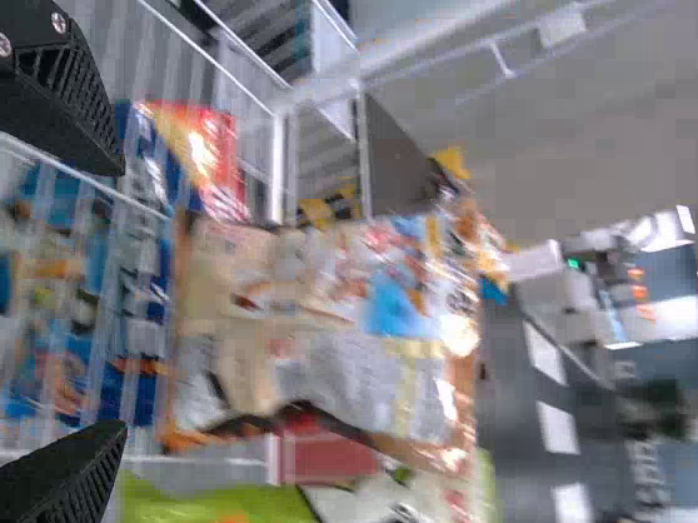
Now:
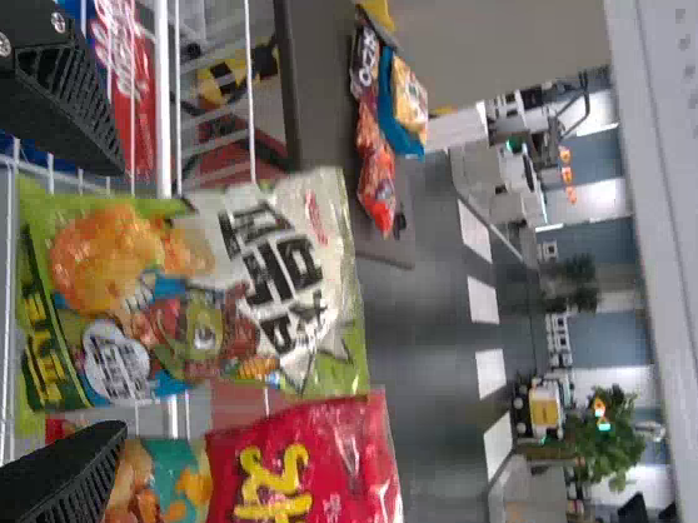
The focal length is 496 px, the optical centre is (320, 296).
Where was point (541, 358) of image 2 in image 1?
[625, 492]
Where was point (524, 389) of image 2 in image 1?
out of view
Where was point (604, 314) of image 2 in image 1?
[697, 443]
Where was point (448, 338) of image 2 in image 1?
[522, 472]
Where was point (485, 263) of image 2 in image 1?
[558, 386]
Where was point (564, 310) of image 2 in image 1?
[648, 438]
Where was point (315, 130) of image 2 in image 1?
hidden
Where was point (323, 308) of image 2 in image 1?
out of view
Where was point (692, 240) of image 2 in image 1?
out of view
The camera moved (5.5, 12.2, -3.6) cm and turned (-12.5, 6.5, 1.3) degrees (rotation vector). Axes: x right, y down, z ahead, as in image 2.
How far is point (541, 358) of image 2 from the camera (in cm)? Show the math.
Match in image 1: (625, 492)
Lens distortion: small
With the camera's turn undone = (625, 492) rotated by (12.5, -6.5, -1.3) degrees = (541, 362)
Disparity in y = 362 − 358 = 4 px, too small to triangulate
Estimated depth ≈ 913.3 cm
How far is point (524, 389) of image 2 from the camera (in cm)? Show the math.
Match in image 1: out of view, so can't triangulate
Estimated depth ≈ 743.2 cm
